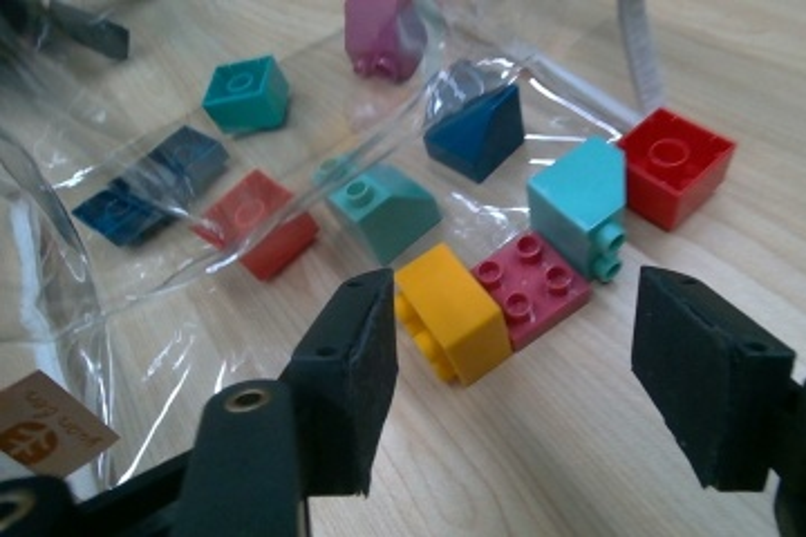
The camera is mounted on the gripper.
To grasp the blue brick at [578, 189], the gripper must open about 3 centimetres.
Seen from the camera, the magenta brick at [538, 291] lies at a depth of 16 centimetres.
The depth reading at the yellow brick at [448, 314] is 14 centimetres.
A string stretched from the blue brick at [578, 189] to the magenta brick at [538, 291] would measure 4 centimetres.
